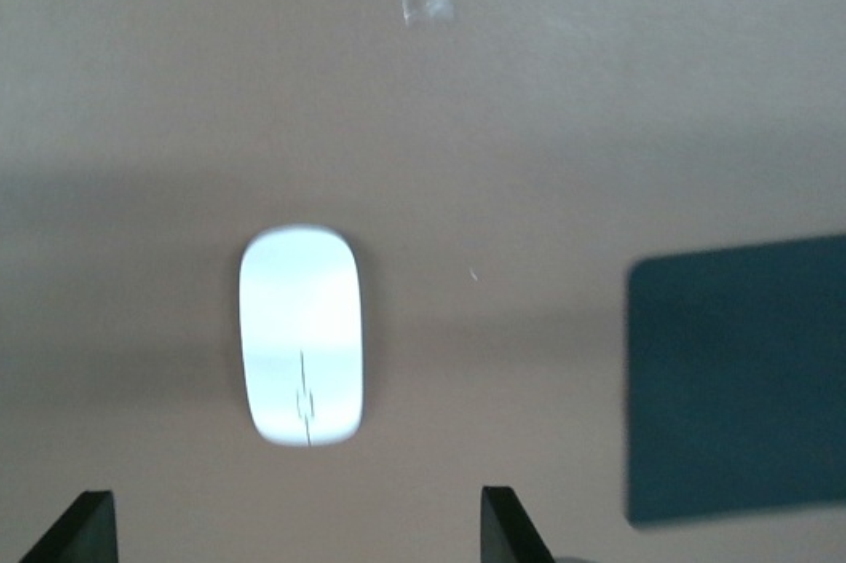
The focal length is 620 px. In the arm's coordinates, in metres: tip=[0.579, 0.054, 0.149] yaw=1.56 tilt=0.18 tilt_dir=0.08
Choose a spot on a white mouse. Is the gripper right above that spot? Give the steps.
White mouse: at (300, 332)
Going straight down, the gripper lands at: (314, 309)
Offset right in the image ≈ -0.007 m
Offset up in the image ≈ -0.011 m
Image right, in the arm's axes = (cos(yaw), sin(yaw)) = (cos(1.56), sin(1.56)) = (0.011, 1.000)
Image up, in the arm's axes = (-sin(yaw), cos(yaw)) = (-1.000, 0.011)
Move = offset right × image right + offset up × image up = -0.007 × (0.011, 1.000) + (-0.011) × (-1.000, 0.011) = (0.011, -0.007) m
New position = tip + move = (0.579, 0.054) + (0.011, -0.007) = (0.590, 0.047) m
Length of the move = √(0.011² + (-0.007)²) = 0.013 m
Lined up (within 0.02 m)? 0.013 < 0.02, so yes
